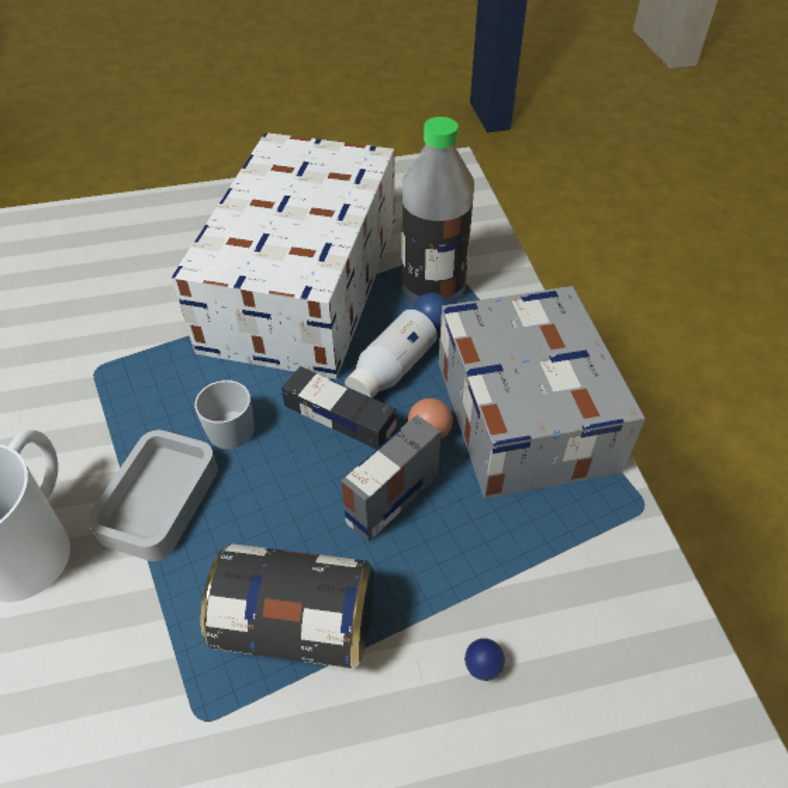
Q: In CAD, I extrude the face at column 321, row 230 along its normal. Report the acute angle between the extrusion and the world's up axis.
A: 0 degrees
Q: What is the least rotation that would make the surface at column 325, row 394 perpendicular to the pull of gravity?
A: 0 degrees
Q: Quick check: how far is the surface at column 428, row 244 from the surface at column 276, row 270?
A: 0.152 m
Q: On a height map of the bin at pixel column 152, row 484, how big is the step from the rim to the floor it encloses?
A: 0.018 m
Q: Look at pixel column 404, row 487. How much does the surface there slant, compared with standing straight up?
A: 0 degrees
